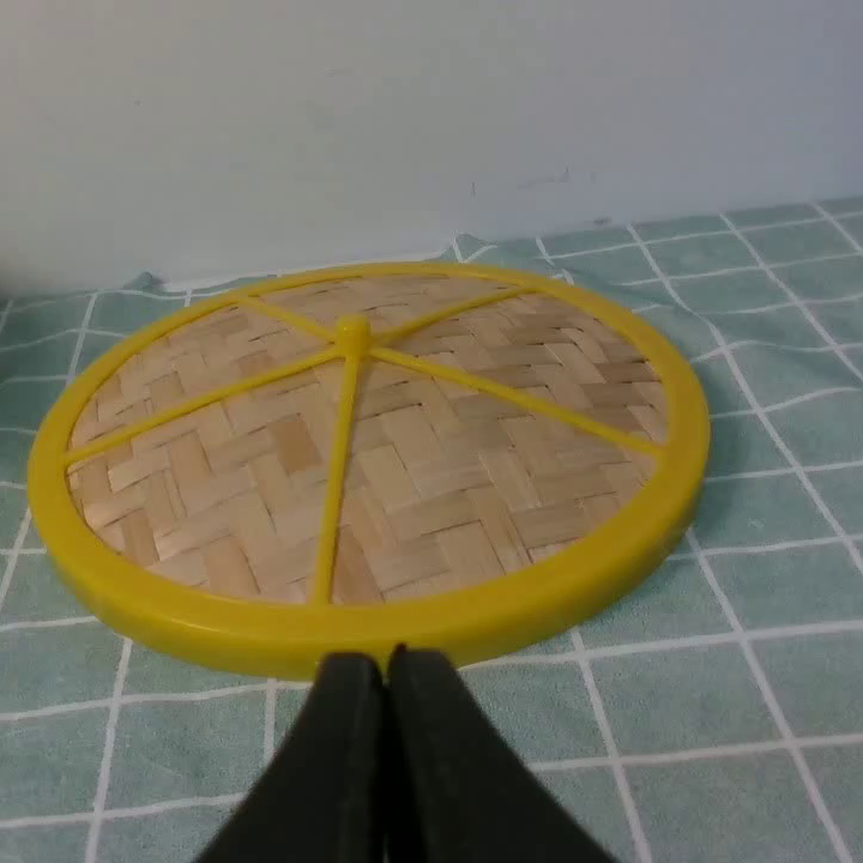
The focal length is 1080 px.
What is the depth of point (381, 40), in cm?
52.1
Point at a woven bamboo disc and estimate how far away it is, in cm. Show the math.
Location: (369, 463)
Edge pixels: (33, 502), (706, 433)
Span in pixels = √((706 − 33)² + (502 − 433)²) = 677 px
Actual span ≈ 24.1 cm
Distance from the camera = focal length × actual span ÷ span in pixels = 1080 × 24.1 ÷ 677 = 38.4 cm
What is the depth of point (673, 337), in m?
0.475
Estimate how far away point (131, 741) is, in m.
0.318
